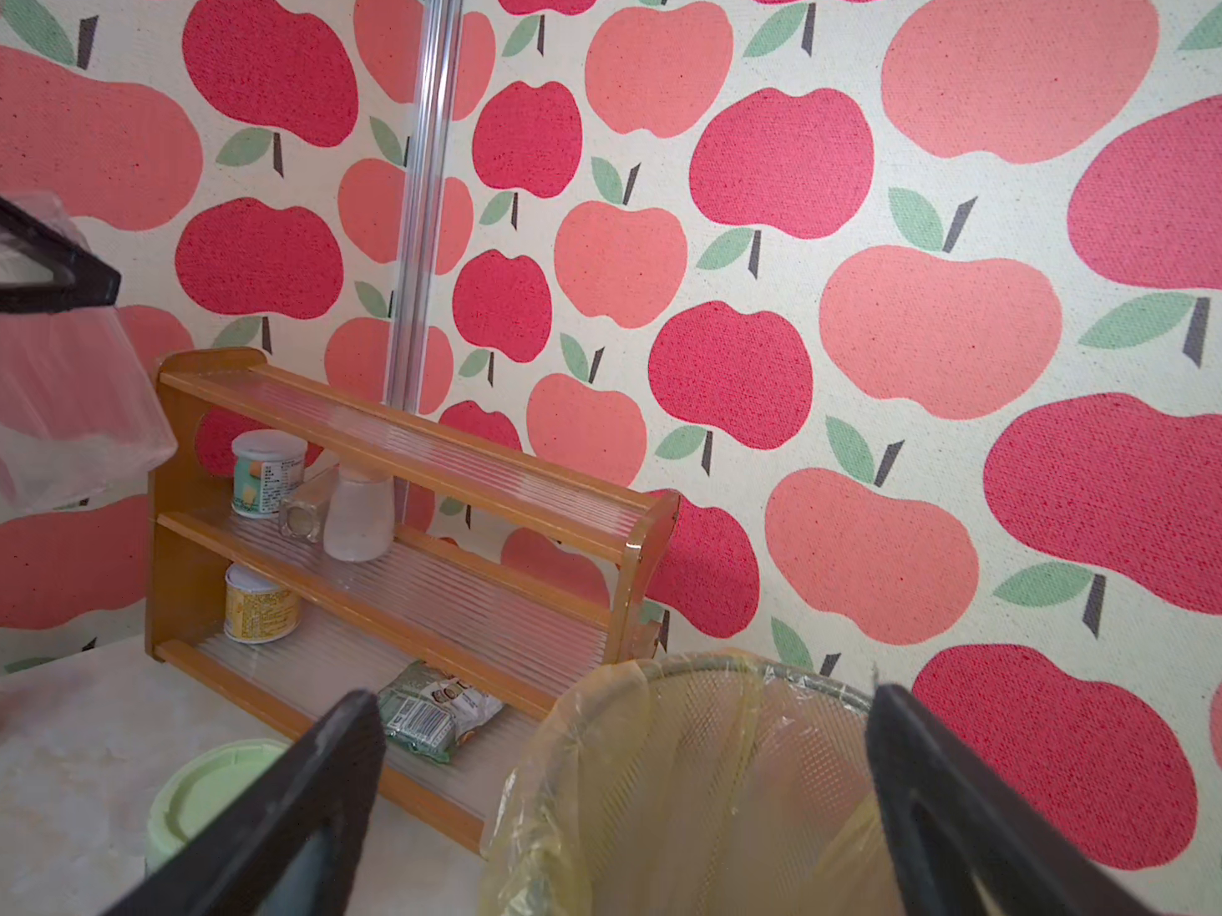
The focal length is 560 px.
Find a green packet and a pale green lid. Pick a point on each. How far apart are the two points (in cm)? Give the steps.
Green packet: pixel (433, 706), depth ≈ 55.4 cm
Pale green lid: pixel (205, 786), depth ≈ 34.3 cm
Difference across the image ≈ 9.3 cm
Depth difference = 55.4 − 34.3 = 21.1 cm
Straight-line distance = √(difference across the image² + depth difference²) = √(9.3² + 21.1²) = 23.1 cm
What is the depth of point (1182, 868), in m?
0.421
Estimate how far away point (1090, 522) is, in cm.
44.8
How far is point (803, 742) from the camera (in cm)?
32.2
